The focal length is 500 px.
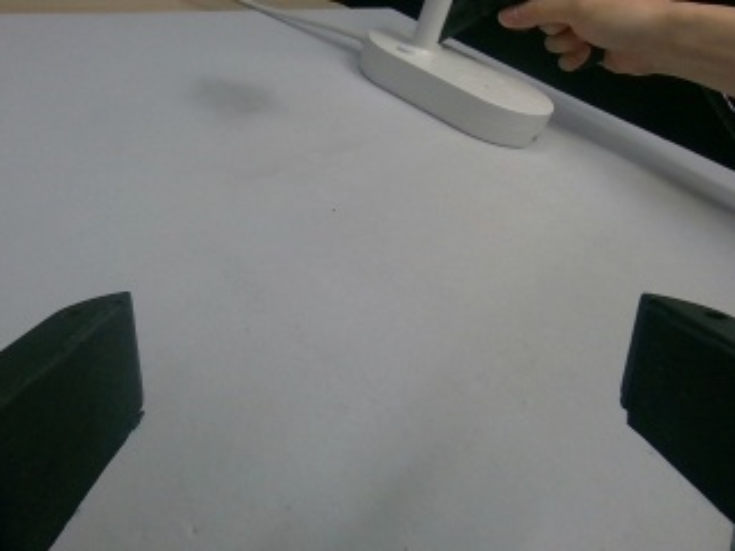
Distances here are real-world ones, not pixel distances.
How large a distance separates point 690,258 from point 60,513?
0.39m

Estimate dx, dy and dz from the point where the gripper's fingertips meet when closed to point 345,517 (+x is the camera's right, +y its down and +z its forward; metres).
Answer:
(-0.009, 0.067, 0.036)

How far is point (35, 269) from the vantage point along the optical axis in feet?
0.60

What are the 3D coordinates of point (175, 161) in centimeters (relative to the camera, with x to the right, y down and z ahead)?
(-10.4, -6.2, 26.3)

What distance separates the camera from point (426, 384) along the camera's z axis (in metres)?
0.20

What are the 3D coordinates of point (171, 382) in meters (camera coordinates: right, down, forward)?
(-0.067, 0.036, 0.165)

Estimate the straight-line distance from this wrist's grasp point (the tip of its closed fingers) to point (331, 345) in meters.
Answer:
0.09

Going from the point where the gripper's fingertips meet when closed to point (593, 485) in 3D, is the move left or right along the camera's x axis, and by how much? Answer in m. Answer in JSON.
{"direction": "right", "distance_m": 0.079}

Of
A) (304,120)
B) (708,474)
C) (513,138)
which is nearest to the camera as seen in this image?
(708,474)

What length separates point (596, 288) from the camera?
0.29 m

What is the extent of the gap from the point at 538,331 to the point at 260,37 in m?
0.36

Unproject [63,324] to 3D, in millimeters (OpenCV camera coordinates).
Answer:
(-45, 7, 71)

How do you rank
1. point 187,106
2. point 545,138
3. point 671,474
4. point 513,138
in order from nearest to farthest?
point 671,474, point 187,106, point 513,138, point 545,138

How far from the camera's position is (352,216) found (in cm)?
27.1

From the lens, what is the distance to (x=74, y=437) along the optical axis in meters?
0.07

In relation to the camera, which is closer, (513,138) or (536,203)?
(536,203)

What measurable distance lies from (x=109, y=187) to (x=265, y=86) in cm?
17.6

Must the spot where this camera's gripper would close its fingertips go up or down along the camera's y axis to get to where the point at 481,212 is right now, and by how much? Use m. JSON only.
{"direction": "up", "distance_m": 0.046}

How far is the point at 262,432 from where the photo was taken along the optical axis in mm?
162

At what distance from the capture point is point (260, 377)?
6.98 inches

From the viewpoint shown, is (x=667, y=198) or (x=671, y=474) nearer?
(x=671, y=474)

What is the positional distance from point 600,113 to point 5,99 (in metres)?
0.55

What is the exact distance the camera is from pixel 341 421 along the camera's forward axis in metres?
0.17

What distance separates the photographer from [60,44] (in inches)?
12.90

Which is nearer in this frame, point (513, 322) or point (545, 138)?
point (513, 322)

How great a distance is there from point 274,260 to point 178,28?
0.30 metres

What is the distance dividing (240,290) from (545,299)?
15.7 cm
